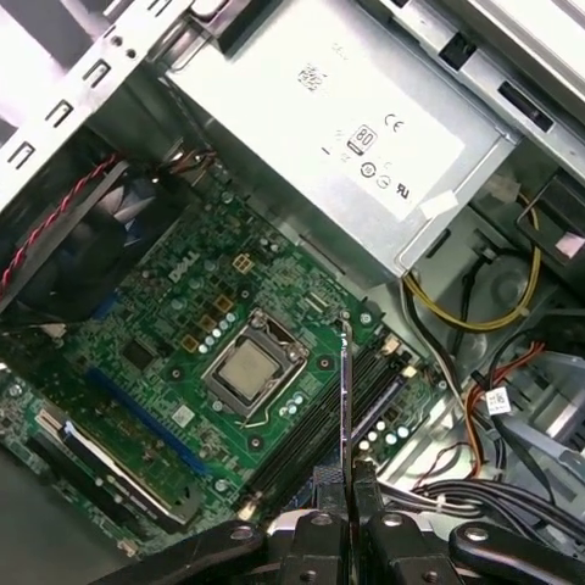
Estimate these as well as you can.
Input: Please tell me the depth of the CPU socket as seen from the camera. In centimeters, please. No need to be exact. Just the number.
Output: 34
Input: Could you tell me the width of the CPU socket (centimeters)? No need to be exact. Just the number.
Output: 7
